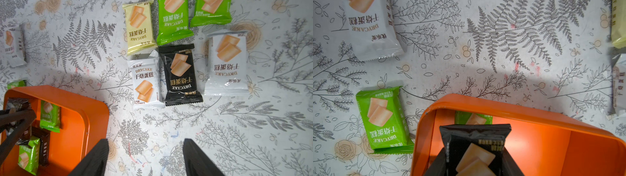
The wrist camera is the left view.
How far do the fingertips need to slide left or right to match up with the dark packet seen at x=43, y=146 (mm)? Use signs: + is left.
217
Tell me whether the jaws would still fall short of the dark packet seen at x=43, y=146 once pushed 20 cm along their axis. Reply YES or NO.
NO
